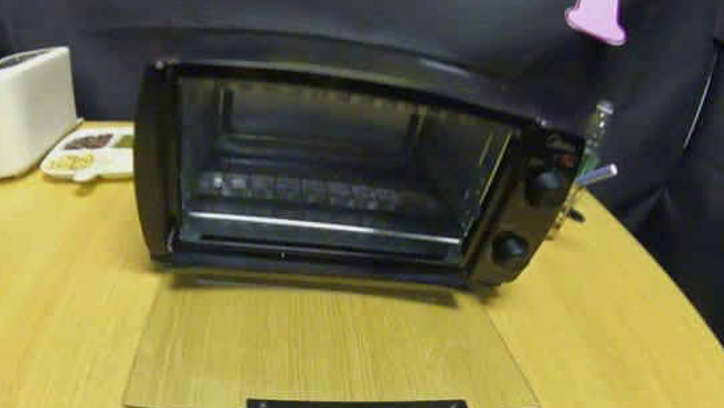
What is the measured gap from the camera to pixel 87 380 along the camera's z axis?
0.20 m

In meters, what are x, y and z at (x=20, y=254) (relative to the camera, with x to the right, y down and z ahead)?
(-0.295, 0.031, 0.281)

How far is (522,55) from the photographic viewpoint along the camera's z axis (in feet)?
2.45

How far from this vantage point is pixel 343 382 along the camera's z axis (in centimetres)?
24.8

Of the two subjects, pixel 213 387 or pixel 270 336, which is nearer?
pixel 213 387

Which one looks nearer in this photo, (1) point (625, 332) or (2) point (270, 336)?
(2) point (270, 336)

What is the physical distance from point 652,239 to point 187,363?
1.12 meters

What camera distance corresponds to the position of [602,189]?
2.984ft

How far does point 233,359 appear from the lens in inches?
9.66

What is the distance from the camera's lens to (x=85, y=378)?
0.20m

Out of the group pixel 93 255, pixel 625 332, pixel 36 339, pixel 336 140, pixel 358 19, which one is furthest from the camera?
pixel 358 19

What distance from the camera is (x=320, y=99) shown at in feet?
0.85

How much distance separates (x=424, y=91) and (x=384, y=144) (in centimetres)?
24.5

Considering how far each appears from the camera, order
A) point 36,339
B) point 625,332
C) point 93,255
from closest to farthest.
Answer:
1. point 36,339
2. point 93,255
3. point 625,332

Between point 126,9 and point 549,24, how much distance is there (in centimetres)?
75.6

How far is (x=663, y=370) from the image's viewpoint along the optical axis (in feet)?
1.05

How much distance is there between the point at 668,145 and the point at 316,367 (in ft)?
3.48

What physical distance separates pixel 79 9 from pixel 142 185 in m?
0.58

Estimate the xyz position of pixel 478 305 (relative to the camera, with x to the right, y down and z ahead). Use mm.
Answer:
(103, 96, 350)

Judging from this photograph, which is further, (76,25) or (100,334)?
(76,25)

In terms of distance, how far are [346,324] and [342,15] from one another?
2.000ft

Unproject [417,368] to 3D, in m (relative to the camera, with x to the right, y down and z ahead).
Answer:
(0.041, 0.127, 0.271)

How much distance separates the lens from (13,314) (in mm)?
224
